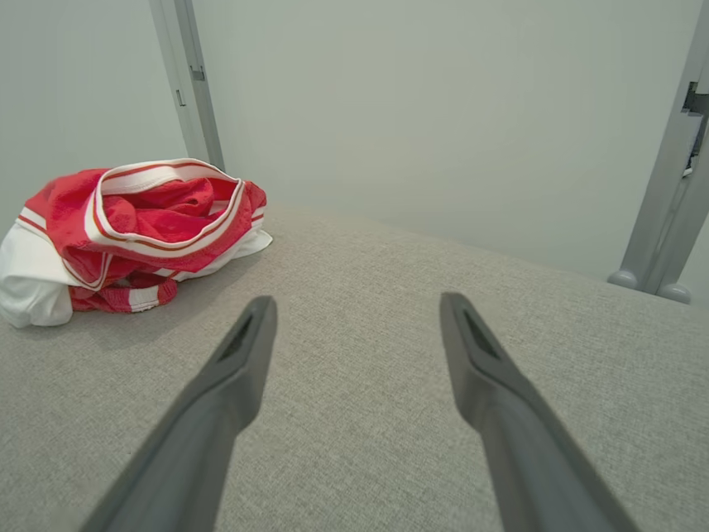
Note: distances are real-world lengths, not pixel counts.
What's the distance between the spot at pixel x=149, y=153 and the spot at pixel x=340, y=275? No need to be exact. It's about 0.73 m.
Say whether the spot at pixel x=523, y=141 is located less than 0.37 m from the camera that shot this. no
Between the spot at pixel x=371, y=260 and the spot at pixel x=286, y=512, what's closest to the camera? That would be the spot at pixel x=286, y=512.
